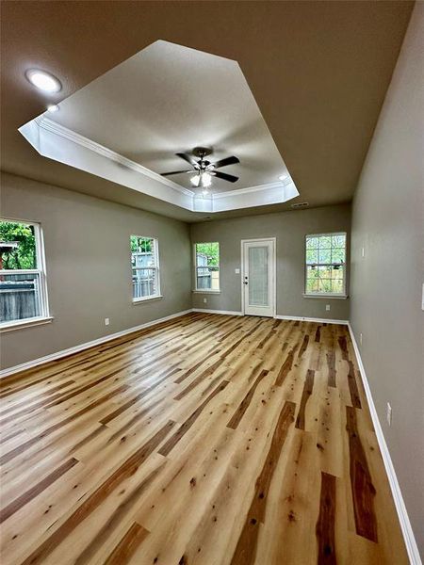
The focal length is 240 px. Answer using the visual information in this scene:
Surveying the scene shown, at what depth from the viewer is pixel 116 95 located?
2.28m

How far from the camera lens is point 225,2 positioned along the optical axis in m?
1.13

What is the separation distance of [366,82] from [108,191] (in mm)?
3625

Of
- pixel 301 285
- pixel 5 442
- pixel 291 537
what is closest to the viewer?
pixel 291 537

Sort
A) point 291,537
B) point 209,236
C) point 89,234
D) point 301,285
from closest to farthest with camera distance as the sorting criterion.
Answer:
point 291,537 → point 89,234 → point 301,285 → point 209,236

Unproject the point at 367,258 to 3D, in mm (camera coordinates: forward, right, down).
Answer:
(2637, 1680, -259)

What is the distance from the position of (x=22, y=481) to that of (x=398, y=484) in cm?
229

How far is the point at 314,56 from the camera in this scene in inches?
57.9

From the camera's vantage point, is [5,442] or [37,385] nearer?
[5,442]

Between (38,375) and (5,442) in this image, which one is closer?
(5,442)

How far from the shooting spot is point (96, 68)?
1.59 metres

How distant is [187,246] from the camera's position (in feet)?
22.8

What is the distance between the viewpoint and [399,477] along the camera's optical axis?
1.37 m

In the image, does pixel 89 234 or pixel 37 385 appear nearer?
pixel 37 385

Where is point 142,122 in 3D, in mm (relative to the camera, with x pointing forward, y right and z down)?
(2740, -775, -1788)

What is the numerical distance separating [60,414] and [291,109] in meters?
3.35

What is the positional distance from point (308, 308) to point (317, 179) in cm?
300

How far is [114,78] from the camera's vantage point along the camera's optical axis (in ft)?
6.78

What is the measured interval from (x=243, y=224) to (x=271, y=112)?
4.32 m

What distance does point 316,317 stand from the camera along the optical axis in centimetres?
560

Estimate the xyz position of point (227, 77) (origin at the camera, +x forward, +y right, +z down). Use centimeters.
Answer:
(209, 13, -175)

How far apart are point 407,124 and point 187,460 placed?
2.46 meters

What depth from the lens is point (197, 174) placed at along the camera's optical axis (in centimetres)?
416
